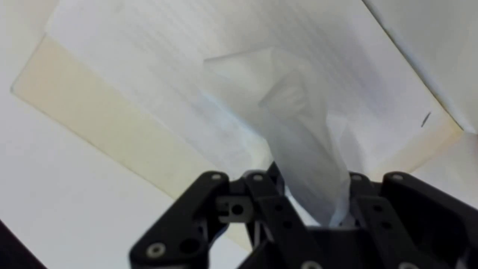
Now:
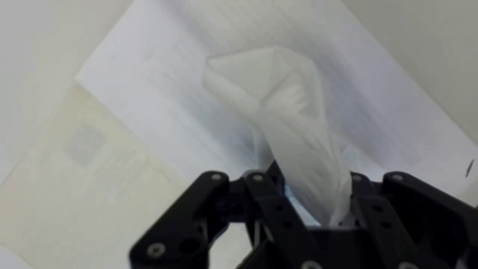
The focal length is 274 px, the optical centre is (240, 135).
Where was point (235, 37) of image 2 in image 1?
out of view
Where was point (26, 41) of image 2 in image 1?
out of view
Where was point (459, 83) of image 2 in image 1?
out of view
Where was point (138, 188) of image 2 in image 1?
[184, 65]
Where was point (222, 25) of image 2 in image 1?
out of view
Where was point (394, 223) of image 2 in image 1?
on the gripper
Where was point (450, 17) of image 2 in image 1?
out of view
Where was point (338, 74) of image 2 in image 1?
out of view
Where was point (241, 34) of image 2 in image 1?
out of view
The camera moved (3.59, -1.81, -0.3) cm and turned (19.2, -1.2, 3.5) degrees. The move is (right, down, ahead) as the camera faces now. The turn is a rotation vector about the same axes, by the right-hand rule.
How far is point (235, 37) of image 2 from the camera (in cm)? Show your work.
In image 1: out of view, so can't triangulate
Estimated depth: about 16.8 cm
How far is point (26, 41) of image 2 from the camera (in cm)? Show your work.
In image 1: out of view, so can't triangulate
Estimated depth: about 17.6 cm
